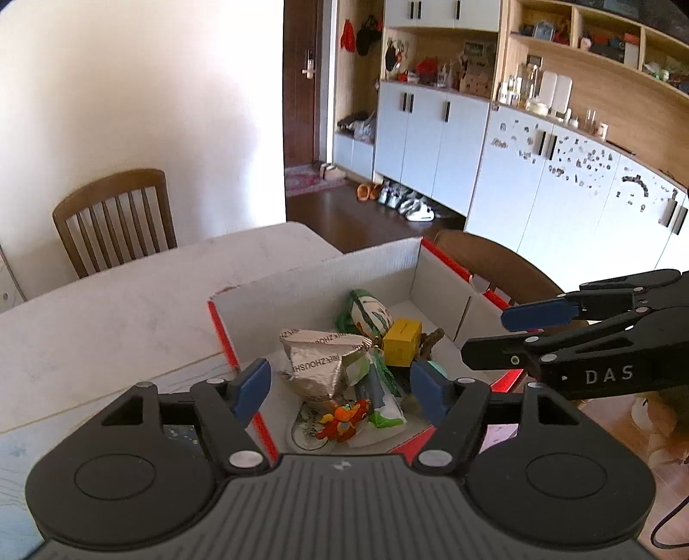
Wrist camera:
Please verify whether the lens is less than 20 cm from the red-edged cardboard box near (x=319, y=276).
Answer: no
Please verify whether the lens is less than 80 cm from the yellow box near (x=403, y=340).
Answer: yes
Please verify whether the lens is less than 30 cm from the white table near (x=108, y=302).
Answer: no
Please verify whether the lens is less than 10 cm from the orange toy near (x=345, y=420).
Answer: no
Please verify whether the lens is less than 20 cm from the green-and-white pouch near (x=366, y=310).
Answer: no
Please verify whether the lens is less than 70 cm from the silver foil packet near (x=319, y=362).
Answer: yes
